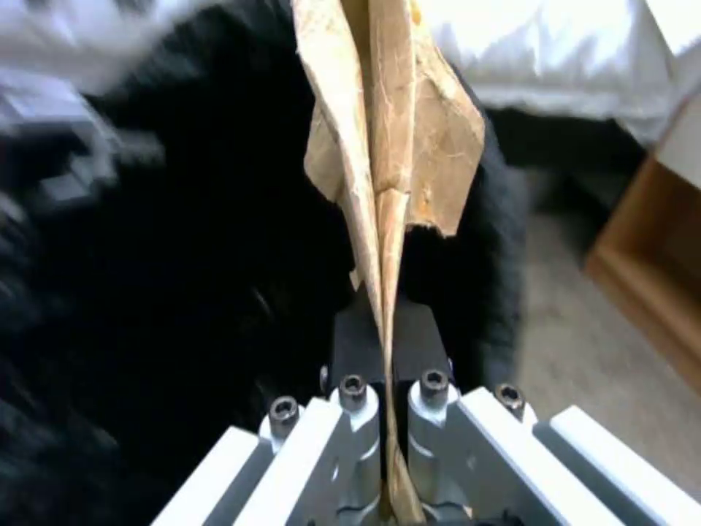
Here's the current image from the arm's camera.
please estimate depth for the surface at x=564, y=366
28.8 inches.
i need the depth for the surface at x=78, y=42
14.2 inches.
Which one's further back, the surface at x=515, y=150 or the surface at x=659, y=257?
The surface at x=659, y=257.
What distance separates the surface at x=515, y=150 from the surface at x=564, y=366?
14.0 inches.
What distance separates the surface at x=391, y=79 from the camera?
4.5 inches.
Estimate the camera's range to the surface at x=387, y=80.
4.5 inches.
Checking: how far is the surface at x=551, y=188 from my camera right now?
46.8 inches.
